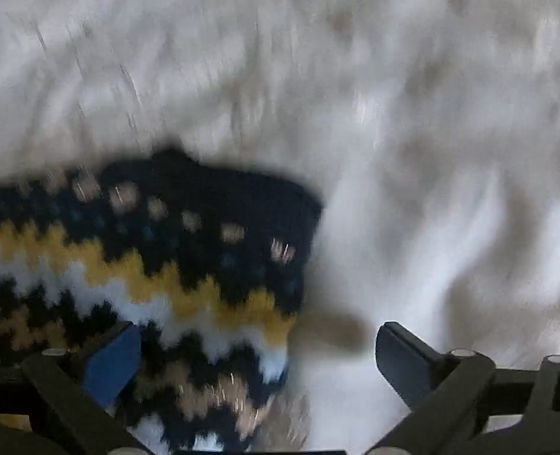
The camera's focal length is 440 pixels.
<question>How much more distant than the surface at <512, 438> is the surface at <382, 394>? Measure in cm. Tell me briefly.</question>
<answer>Depth difference is 8.7 centimetres.</answer>
<question>Where along the depth axis is the surface at <108, 218>, counting from the camera? Measure in cm. Tell me briefly.</question>
<answer>Somewhere near 15.1 centimetres.</answer>
<question>What's the camera depth reading for the surface at <120, 145>? Measure in cm. Tell me briefly.</question>
<answer>It's 21.6 centimetres away.</answer>
